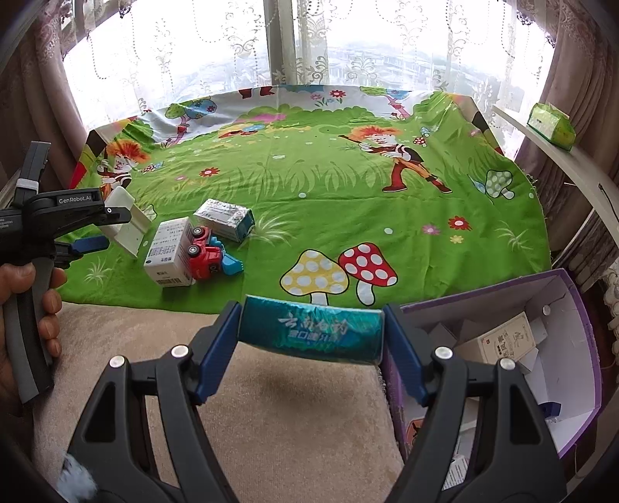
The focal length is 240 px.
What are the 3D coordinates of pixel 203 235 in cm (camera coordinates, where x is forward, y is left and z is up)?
(23.1, 11.5, 0.5)

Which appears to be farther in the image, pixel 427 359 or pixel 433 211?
pixel 433 211

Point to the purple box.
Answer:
[577, 372]

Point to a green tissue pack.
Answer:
[551,126]

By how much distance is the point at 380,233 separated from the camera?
0.267 meters

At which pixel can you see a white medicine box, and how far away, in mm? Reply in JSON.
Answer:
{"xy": [170, 252], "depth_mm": 205}

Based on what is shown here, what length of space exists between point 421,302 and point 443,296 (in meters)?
0.031

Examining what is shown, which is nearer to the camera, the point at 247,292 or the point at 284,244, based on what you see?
the point at 247,292

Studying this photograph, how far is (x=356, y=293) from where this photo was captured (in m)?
0.218

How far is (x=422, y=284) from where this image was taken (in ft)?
0.716

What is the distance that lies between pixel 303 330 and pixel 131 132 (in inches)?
26.18

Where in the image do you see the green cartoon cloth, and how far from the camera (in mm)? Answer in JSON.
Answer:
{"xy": [348, 201], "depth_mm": 306}

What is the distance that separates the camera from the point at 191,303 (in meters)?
0.212

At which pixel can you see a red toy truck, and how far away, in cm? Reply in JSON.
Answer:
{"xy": [205, 254], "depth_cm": 21.9}

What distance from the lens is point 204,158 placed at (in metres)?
0.419

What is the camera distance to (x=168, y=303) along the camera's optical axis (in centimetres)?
21.1

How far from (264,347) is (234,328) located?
16mm

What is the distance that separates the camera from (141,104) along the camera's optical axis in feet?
1.721

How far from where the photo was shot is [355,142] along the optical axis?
0.430m

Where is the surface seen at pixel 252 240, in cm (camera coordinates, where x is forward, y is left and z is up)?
(26.6, 7.0, 0.0)

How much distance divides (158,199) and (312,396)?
14.67 inches

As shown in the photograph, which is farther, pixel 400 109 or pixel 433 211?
pixel 400 109

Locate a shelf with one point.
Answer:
[573,166]
